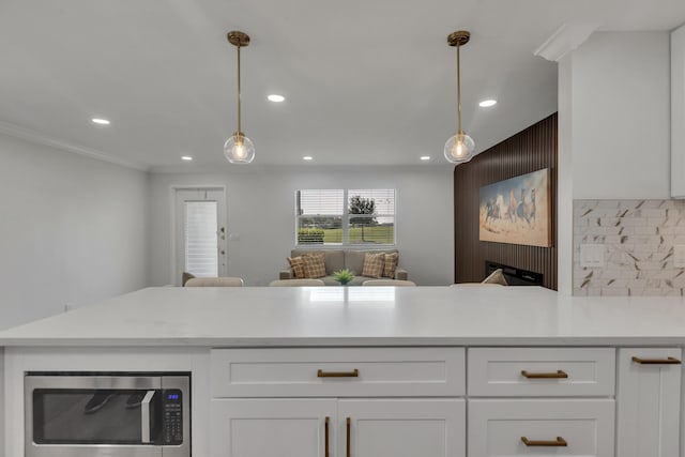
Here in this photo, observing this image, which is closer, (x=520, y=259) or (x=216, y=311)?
(x=216, y=311)

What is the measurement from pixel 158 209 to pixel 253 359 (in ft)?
18.5

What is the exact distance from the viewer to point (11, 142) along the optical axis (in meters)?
3.25

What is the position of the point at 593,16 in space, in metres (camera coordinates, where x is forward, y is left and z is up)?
(1.52, -1.20, 1.01)

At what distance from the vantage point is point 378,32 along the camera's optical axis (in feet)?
5.46

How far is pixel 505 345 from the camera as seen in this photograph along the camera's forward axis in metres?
1.08

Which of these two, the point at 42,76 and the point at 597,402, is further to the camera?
the point at 42,76

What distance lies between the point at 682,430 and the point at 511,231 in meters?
2.92

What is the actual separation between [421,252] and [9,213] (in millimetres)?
5461

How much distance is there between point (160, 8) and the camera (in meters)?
1.50

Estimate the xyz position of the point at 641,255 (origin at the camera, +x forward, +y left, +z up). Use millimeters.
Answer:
(1649, -1550, -139)

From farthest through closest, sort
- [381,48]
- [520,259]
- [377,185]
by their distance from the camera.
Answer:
[377,185]
[520,259]
[381,48]

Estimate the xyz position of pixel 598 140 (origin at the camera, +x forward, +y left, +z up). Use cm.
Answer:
(163, -131, 45)

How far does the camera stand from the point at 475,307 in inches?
58.4

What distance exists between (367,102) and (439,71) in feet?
2.30

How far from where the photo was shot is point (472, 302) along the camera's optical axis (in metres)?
1.60

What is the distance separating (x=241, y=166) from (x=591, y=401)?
18.1ft

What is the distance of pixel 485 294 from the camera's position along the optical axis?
5.86 ft

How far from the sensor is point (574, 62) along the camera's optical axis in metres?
1.65

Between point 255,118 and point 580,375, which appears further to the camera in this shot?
point 255,118

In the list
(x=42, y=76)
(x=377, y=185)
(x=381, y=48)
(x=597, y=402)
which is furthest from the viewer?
(x=377, y=185)

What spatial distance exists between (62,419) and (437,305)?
4.99ft

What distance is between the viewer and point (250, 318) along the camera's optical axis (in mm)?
1301
